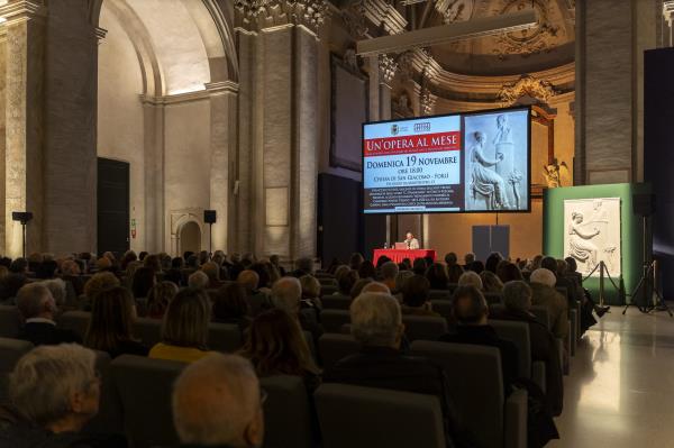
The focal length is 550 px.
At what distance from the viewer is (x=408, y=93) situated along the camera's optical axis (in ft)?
64.8

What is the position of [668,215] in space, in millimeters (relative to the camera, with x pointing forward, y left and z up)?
(10117, -6056, 164)

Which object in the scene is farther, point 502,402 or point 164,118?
point 164,118

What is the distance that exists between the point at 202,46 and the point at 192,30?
19.3 inches

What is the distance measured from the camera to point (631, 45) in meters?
10.5

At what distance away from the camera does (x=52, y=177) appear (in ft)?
32.3

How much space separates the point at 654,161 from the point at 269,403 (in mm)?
10415

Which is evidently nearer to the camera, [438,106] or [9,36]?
[9,36]

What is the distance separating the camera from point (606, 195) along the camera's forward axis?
972cm

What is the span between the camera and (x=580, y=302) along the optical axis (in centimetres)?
654

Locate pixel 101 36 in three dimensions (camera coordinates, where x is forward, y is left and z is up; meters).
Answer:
(11.42, 4.85, 3.86)

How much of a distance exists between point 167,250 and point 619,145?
12.0 meters

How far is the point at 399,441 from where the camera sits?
172cm

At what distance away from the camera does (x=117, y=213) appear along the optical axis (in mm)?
15211

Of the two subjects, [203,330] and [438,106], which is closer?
[203,330]

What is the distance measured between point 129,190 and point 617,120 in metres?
12.4

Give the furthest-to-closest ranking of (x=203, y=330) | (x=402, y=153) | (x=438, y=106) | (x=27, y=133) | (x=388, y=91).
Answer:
(x=438, y=106)
(x=388, y=91)
(x=402, y=153)
(x=27, y=133)
(x=203, y=330)

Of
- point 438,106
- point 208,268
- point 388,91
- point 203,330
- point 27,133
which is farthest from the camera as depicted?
point 438,106

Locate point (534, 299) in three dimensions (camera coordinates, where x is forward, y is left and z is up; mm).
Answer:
(4738, -1684, -643)

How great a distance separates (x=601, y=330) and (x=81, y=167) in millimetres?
9126

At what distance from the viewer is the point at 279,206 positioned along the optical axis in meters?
13.3

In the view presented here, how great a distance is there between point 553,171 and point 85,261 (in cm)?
1716

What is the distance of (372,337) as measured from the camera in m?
2.21
